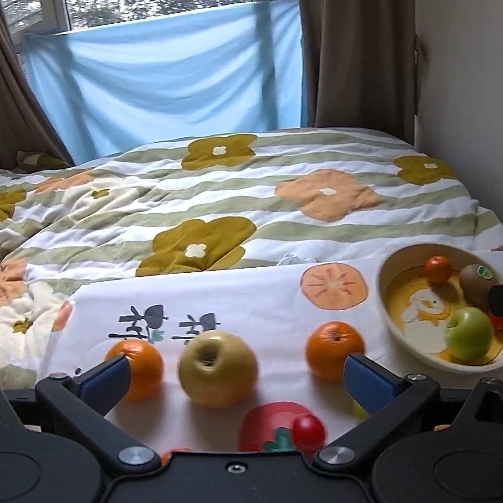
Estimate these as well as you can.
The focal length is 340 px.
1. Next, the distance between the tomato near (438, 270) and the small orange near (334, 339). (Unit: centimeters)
Estimated: 18.9 centimeters.
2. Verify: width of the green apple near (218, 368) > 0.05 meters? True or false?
True
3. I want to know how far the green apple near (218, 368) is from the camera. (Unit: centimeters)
Around 27.8 centimeters.
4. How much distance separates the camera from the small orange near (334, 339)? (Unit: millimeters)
Depth: 301 millimeters.
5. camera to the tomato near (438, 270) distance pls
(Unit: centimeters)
About 37.1 centimeters from the camera.
